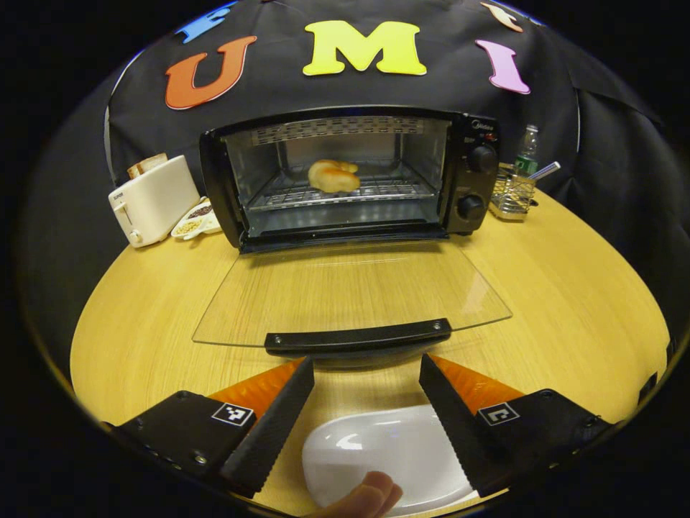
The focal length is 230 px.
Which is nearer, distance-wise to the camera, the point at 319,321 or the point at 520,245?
the point at 319,321

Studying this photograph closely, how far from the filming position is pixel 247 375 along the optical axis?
15.8 centimetres

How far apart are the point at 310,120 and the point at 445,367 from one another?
0.250 m

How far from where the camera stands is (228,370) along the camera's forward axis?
160 millimetres

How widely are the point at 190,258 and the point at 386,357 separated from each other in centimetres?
31.5

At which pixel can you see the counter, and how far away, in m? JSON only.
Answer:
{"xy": [560, 288], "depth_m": 0.185}

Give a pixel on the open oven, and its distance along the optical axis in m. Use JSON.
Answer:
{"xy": [351, 176], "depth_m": 0.247}

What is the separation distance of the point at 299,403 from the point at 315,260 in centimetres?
18.6

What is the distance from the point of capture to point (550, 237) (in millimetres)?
263

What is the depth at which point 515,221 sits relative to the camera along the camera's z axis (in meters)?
0.304

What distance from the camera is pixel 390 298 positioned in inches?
8.36

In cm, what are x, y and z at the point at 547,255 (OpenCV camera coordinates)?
(28.6, -0.8, 23.3)

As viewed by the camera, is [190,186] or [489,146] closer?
[489,146]

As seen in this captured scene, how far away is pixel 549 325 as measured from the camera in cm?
15.2

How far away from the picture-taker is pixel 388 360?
0.527 ft

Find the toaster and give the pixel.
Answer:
(154, 198)

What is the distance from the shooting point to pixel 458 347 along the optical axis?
0.524 ft

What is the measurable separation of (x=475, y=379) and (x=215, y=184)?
291 mm

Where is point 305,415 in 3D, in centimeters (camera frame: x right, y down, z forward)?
(-3.4, 13.1, 13.2)

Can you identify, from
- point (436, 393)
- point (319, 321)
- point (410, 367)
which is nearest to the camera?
point (436, 393)
